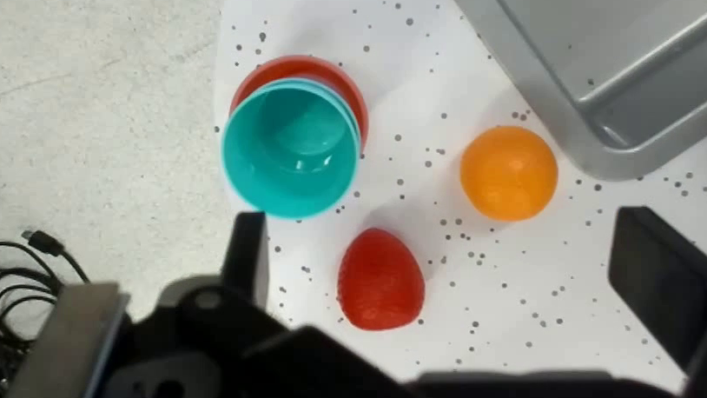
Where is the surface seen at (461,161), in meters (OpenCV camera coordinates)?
(0.049, -0.017, 0.289)

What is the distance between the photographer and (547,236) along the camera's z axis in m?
0.313

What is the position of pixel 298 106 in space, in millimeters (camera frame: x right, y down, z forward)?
(-25, -41, 281)

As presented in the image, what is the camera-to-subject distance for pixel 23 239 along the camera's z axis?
95.6cm

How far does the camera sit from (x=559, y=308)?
32.4cm

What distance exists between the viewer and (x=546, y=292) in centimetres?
32.3

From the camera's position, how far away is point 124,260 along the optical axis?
37.72 inches

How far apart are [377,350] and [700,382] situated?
0.266 metres

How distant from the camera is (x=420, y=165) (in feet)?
1.011

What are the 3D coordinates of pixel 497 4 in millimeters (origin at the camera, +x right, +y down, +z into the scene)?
(64, -86, 280)

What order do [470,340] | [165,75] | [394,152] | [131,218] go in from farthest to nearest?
1. [131,218]
2. [165,75]
3. [470,340]
4. [394,152]

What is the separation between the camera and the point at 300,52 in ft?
0.965

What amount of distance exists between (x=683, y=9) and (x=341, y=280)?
0.225 m

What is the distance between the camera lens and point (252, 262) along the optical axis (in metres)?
0.129

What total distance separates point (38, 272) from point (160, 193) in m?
0.239

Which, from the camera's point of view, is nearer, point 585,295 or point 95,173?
point 585,295

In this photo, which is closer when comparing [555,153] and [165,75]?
[555,153]

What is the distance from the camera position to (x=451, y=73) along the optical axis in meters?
0.293

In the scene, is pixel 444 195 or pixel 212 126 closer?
pixel 444 195

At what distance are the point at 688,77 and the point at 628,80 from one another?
0.117 ft

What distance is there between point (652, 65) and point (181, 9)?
654 millimetres

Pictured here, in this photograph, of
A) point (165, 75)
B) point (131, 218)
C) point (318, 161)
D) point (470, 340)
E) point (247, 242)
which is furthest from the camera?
point (131, 218)

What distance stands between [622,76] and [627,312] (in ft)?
0.405
